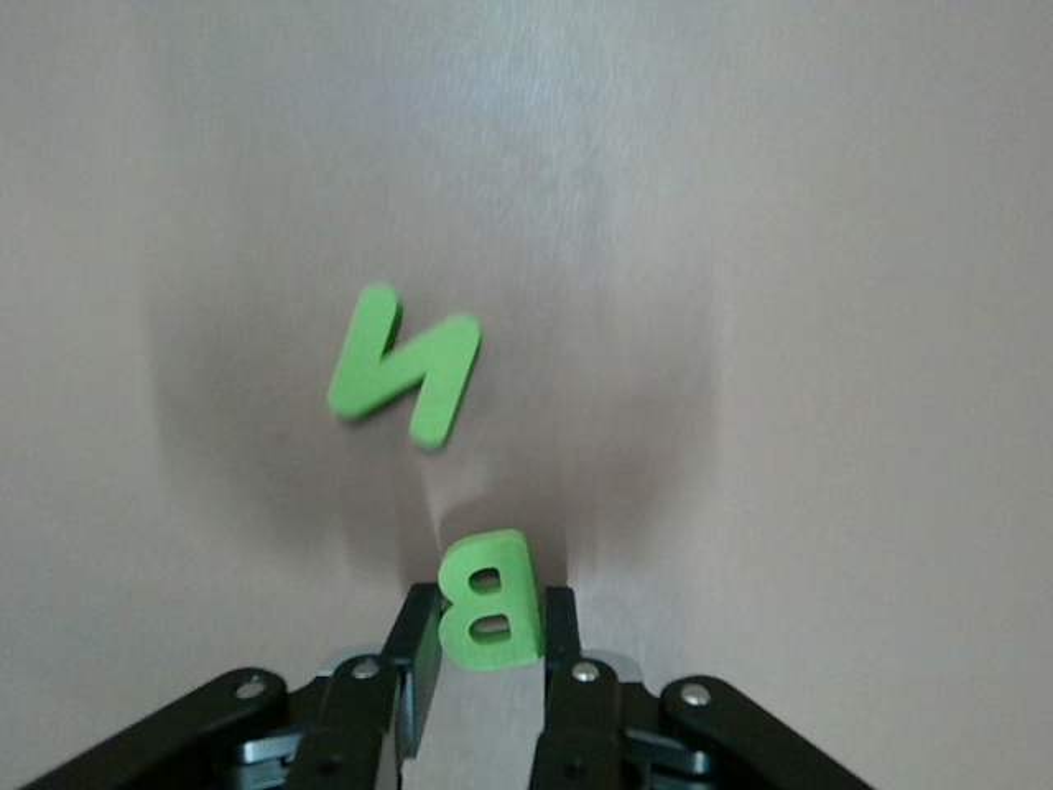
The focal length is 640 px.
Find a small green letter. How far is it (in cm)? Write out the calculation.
Location: (484, 571)
Edges: (476, 535), (495, 667)
Size in pixels = sqrt((495 - 476)^2 + (667 - 535)^2) = 133 px
Actual size: about 3.3 cm
Distance = focal length * actual size / size in pixels = 640 * 3.3 / 133 = 15.9 cm
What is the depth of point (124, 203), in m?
0.151
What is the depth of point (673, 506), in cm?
16.3
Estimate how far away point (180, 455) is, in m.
0.158
